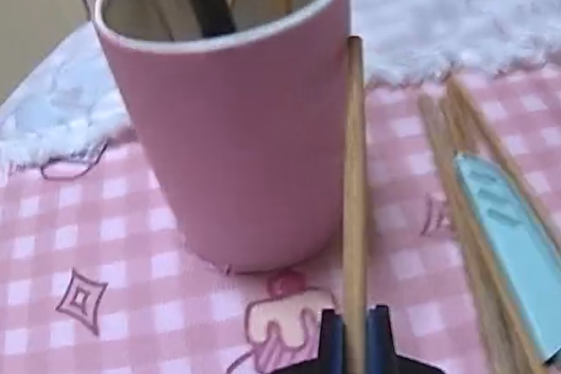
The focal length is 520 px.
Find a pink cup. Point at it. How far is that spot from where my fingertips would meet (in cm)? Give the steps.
Where the fingertips would meet: at (348, 330), depth ≈ 13.1 cm
Pink cup: at (239, 122), depth ≈ 14.3 cm
Ahead = object depth - fingertip depth = 14.3 - 13.1 = 1.2 cm
Right of the fingertips ≈ -3.1 cm
Down from the fingertips ≈ -5.5 cm
Distance = √(ahead² + right² + down²) = √(1.2² + (-3.1)² + (-5.5)²) = 6.4 cm
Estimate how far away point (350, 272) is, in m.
0.13
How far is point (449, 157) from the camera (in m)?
0.24
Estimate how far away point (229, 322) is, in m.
0.19
